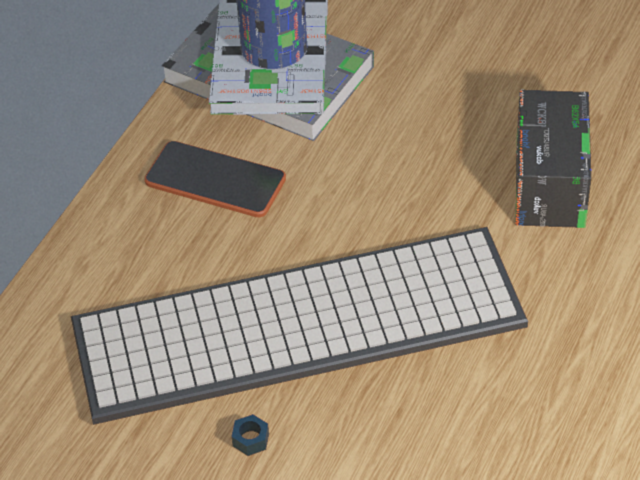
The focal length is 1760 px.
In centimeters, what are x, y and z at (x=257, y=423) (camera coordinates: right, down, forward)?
(-5.9, 17.2, 165.4)

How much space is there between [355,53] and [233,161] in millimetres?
199

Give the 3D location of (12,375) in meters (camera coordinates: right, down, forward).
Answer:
(-0.300, 0.132, 1.722)

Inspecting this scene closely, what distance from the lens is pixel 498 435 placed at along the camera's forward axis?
165.6 centimetres

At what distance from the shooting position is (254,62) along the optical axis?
6.336 feet

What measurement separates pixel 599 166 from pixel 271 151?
352 mm

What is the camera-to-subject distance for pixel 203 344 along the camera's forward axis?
1.718m

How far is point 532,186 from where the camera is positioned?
70.21 inches

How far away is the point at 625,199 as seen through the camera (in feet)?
6.067

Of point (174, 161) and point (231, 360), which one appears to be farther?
point (174, 161)

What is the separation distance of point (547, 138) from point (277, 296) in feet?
1.058

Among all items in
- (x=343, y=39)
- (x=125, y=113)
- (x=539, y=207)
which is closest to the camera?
(x=539, y=207)

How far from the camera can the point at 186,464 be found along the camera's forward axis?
5.401 ft

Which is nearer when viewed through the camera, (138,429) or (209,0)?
(138,429)

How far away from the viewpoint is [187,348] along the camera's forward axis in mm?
1720

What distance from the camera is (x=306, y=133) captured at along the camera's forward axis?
192.1 cm

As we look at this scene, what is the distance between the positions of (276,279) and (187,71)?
316 mm

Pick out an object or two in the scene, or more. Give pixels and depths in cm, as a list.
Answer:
- keyboard (294,324): 173.1 cm
- nut (246,427): 166.2 cm
